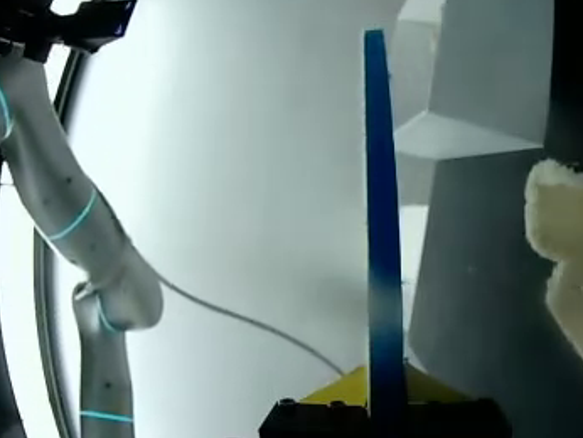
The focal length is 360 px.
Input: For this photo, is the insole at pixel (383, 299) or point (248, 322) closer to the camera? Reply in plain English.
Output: The insole at pixel (383, 299), it seems.
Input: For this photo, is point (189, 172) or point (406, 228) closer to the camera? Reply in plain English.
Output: Point (406, 228), it seems.
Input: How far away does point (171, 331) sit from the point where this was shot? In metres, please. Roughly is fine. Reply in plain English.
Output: 1.7 metres or so.
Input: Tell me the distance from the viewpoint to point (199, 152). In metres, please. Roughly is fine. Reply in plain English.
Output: The depth is 1.6 metres.
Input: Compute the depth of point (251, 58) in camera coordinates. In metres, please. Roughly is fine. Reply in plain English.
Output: 1.6 metres from the camera.
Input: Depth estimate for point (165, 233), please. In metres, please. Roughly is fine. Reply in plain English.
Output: Roughly 1.7 metres.
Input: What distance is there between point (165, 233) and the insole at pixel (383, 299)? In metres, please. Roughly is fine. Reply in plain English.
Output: Close to 1.7 metres.
